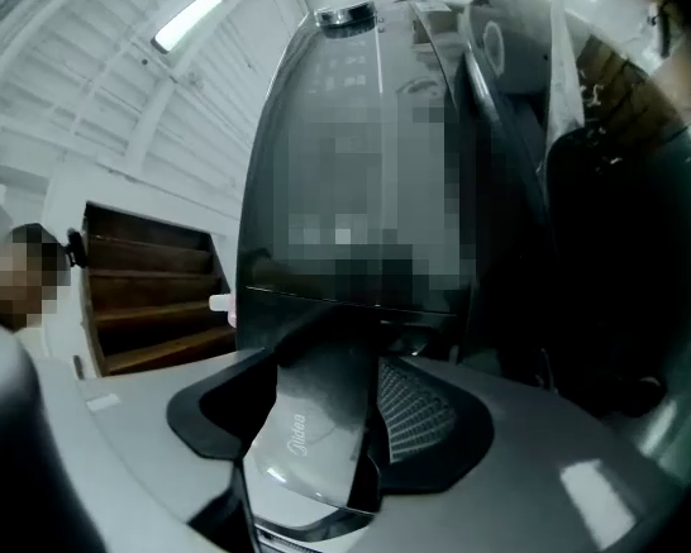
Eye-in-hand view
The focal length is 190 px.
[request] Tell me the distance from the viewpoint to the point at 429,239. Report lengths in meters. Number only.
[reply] 0.09
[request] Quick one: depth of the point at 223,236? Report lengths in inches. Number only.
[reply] 70
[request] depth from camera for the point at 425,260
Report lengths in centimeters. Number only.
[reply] 9
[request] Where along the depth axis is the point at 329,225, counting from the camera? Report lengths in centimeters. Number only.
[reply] 10
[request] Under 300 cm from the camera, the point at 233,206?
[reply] yes
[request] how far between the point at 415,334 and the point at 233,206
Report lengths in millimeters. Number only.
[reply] 2613
